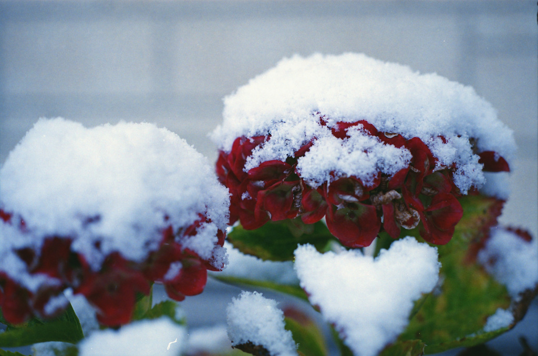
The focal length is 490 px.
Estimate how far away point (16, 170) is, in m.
0.202
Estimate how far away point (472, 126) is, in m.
0.258
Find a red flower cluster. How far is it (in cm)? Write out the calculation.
Position in the image: (348, 194)
Opposite edges: (220, 181), (507, 170)
Span in the image = sqrt((507 - 220)^2 + (181 - 170)^2) = 287 px
Physical span ≈ 13.4 cm
Depth = focal length * physical span / span in the image = 490 * 13.4 / 287 = 22.9 cm
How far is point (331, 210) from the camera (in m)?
0.221
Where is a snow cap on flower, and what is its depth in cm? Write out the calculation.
Position in the image: (358, 148)
Opposite edges: (214, 139), (511, 154)
Span in the image = sqrt((511 - 214)^2 + (154 - 139)^2) = 297 px
Physical span ≈ 14.4 cm
Depth = focal length * physical span / span in the image = 490 * 14.4 / 297 = 23.8 cm
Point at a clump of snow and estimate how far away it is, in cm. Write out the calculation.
Position in the image: (360, 101)
Opposite edges: (225, 105), (511, 131)
Span in the image = sqrt((511 - 225)^2 + (131 - 105)^2) = 287 px
Physical span ≈ 14.5 cm
Depth = focal length * physical span / span in the image = 490 * 14.5 / 287 = 24.8 cm
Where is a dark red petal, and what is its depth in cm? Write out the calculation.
Position in the image: (115, 291)
Opposite edges: (105, 325), (124, 259)
Span in the image = sqrt((124 - 105)^2 + (325 - 259)^2) = 69 px
Physical span ≈ 2.6 cm
Depth = focal length * physical span / span in the image = 490 * 2.6 / 69 = 18.5 cm
